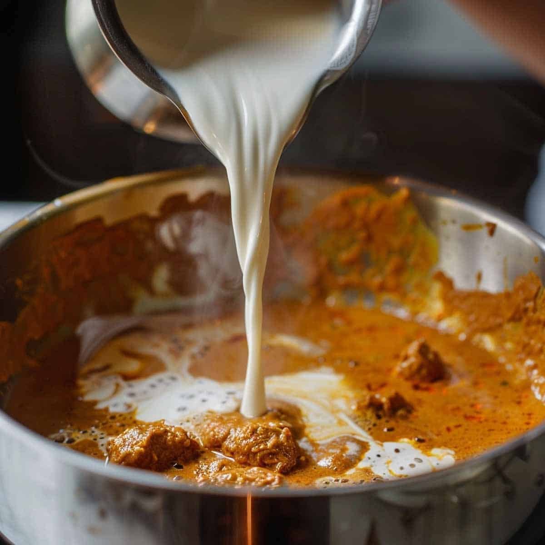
Operator: Compute the real length of the chunk of meat at pixel column 251, row 440. A rough figure will do. Use a full sentence.
Robot: The maximum extent of the chunk of meat at pixel column 251, row 440 is roughly 2in.
Operator: At what distance from the camera does the chunk of meat at pixel column 251, row 440 appear? A rough figure will do. Use a full sentence.
Robot: The range from the camera to the chunk of meat at pixel column 251, row 440 is 20in.
